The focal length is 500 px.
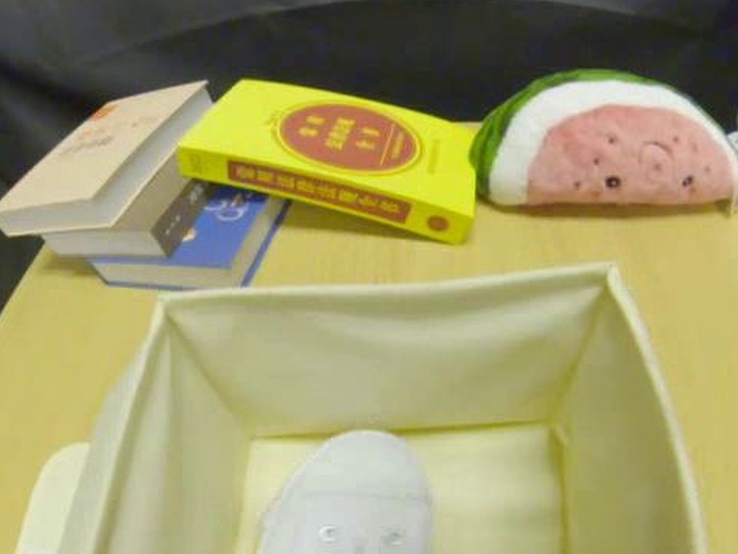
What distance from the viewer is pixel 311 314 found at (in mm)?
203

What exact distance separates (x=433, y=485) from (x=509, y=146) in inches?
13.10

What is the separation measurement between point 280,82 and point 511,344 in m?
0.600

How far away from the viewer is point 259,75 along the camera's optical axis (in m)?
0.658

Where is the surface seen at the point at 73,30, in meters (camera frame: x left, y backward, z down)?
(0.392, -0.572, -0.470)

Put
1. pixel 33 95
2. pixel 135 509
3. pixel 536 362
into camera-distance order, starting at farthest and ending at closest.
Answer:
pixel 33 95
pixel 536 362
pixel 135 509

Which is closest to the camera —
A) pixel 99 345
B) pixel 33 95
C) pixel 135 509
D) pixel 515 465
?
pixel 135 509

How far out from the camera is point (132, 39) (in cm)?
60.1

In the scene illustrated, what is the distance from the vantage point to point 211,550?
7.75 inches

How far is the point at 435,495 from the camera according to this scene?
0.258 m

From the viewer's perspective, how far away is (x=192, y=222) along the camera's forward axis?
44.8cm

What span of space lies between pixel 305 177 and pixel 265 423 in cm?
24.3

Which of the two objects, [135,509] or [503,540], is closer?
[135,509]

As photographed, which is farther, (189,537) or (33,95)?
(33,95)

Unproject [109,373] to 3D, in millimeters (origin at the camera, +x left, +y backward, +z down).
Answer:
(220, -376, 89)

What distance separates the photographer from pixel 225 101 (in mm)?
475

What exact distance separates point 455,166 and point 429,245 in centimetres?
9.4

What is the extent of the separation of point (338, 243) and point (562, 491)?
302mm

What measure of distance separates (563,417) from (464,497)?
77mm

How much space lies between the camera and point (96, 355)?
396mm

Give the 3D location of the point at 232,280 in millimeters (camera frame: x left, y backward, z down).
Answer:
(114, -412, 2)

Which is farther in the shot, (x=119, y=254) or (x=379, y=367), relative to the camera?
(x=119, y=254)

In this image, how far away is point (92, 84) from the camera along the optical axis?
638 mm
